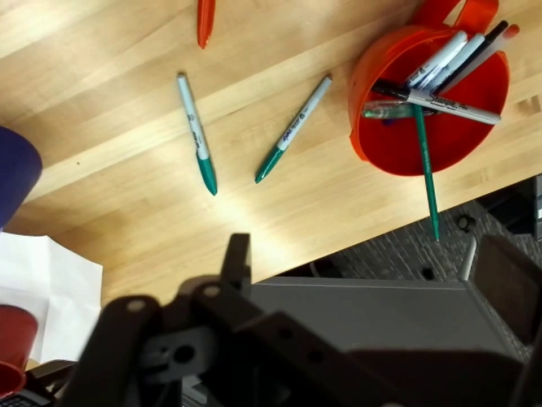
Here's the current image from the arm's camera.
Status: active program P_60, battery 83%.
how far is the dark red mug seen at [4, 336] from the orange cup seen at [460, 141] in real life 22 in
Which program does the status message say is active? P_60
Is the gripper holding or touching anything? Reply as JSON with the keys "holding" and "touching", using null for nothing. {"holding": null, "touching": null}
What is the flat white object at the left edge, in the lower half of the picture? It looks like a creased sheet of white paper.
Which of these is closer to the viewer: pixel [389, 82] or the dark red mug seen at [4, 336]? pixel [389, 82]
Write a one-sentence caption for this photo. A robot's wrist camera looks down at a wooden table with cups and scattered markers.
